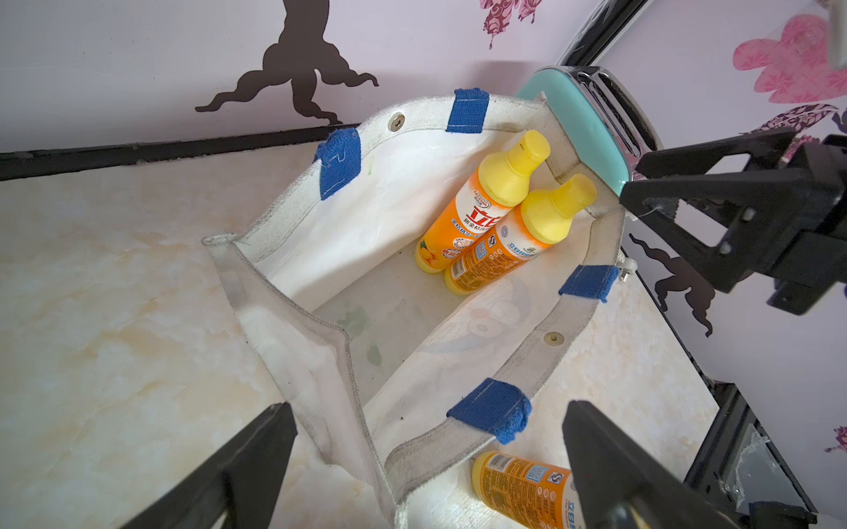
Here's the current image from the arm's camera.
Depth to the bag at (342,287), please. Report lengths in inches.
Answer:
14.8 in.
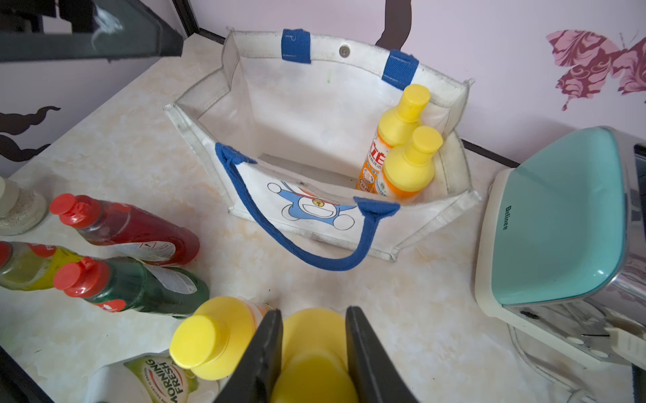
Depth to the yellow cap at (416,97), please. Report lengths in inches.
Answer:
9.5 in.
